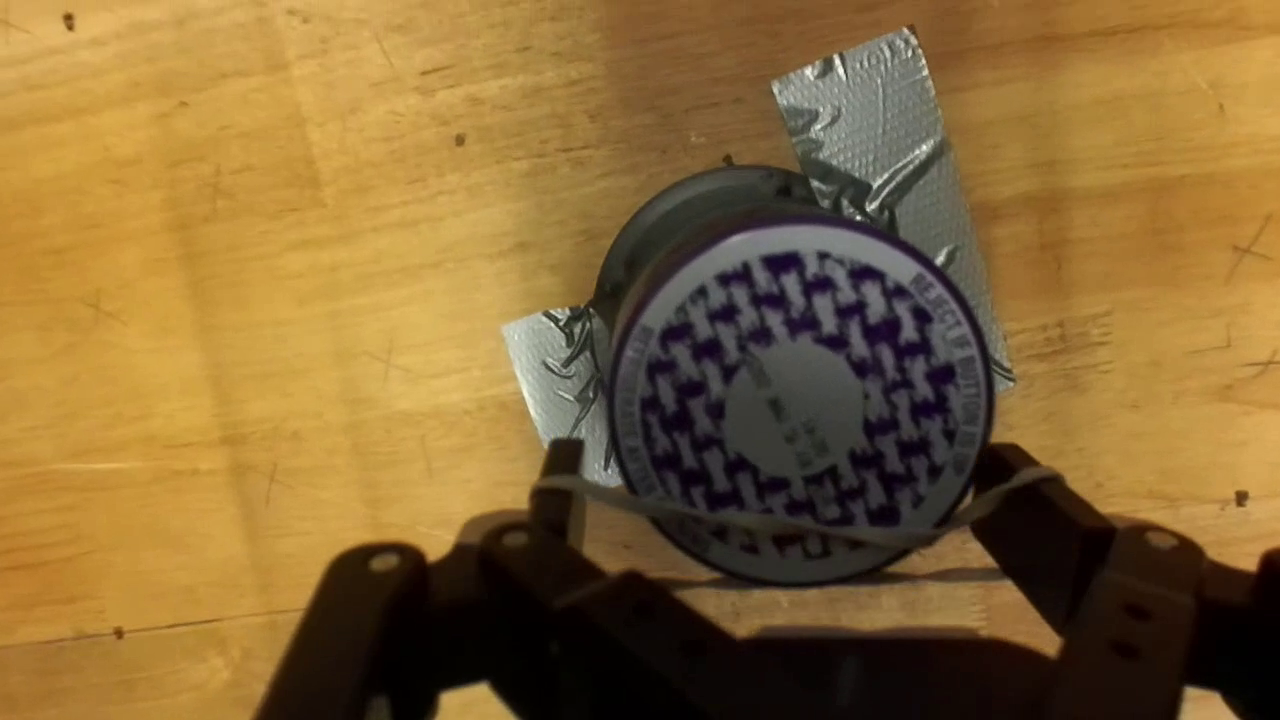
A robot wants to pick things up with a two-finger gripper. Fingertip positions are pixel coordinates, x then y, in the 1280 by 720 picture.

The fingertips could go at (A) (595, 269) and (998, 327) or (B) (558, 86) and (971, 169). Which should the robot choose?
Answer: A

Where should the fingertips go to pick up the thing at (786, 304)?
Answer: [[582, 368], [970, 448]]

